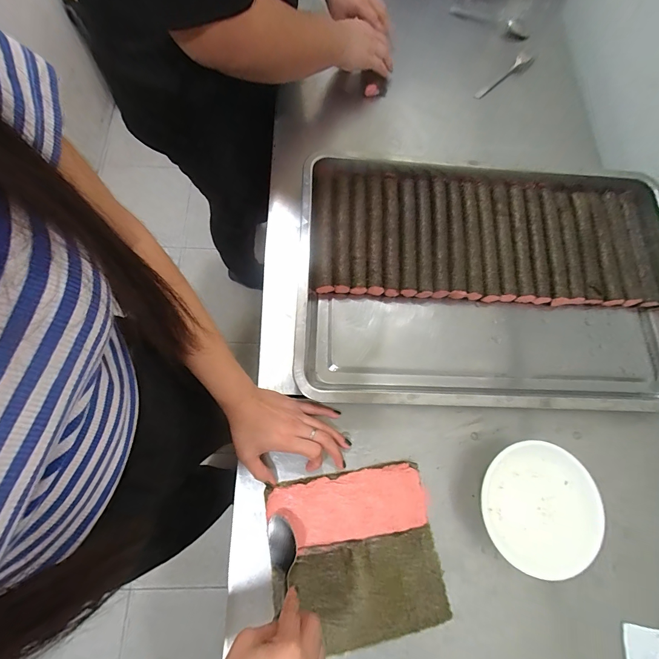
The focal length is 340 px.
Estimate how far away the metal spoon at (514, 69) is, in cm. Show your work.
Opposite edges: (479, 99), (529, 55)
Physical size across the line of sight ≈ 12.6 cm
Apparent size = √((529 − 479)² + (99 − 55)²) = 67 px
Distance from the camera = focal length × physical size ÷ apparent size = 340 × 12.6 ÷ 67 = 63.9 cm
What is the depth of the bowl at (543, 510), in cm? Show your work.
Opposite edges: (544, 441), (544, 581)
Physical size across the line of sight ≈ 17.3 cm
Apparent size = 581 − 441 = 140 px
Distance from the camera = focal length × physical size ÷ apparent size = 340 × 17.3 ÷ 140 = 42.0 cm
